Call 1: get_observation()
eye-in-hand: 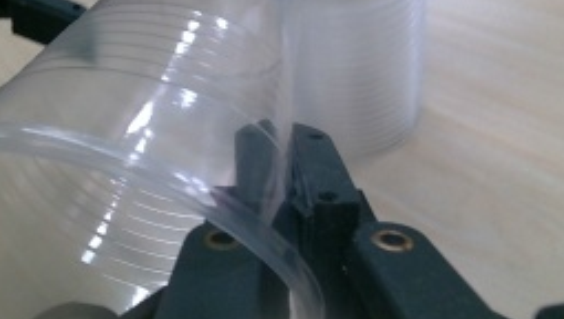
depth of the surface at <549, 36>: About 11.6 in.
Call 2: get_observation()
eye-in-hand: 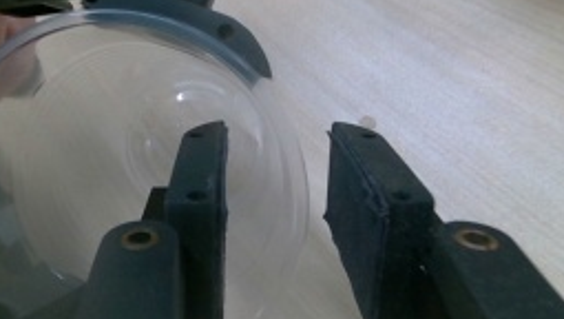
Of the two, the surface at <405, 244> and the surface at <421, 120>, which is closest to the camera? The surface at <405, 244>.
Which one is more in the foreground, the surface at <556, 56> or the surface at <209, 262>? The surface at <209, 262>.
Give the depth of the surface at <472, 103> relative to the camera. About 6.7 in.
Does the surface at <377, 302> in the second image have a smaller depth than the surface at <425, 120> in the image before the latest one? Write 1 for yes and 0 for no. 1
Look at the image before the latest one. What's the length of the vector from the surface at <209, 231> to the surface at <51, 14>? About 5.6 in.
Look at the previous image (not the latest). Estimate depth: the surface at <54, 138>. About 2.6 in.
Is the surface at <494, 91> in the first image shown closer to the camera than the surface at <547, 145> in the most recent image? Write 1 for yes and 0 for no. 0
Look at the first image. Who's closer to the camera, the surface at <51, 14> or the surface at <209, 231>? The surface at <209, 231>.
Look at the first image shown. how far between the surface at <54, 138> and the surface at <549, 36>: About 12.0 in.
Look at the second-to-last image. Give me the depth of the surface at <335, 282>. About 3.3 in.
